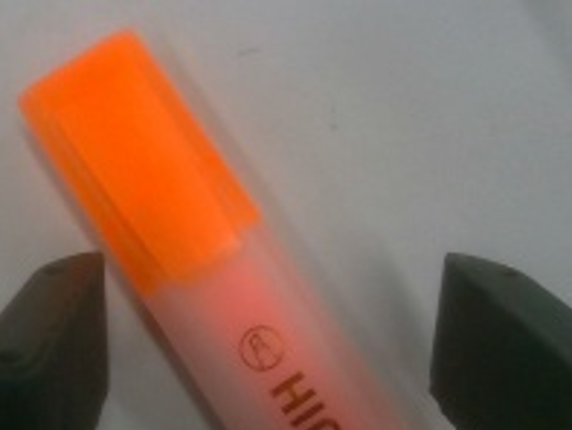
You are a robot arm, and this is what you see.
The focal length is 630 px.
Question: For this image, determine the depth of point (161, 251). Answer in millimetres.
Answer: The camera is 100 mm from point (161, 251).

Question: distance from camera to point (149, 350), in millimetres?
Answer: Approximately 111 mm.

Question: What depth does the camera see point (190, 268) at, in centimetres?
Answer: Its depth is about 9.9 cm.

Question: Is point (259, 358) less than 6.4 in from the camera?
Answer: Yep.

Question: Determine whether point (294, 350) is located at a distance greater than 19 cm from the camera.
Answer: Nope.

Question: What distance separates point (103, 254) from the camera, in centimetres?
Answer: The camera is 11.1 cm from point (103, 254).

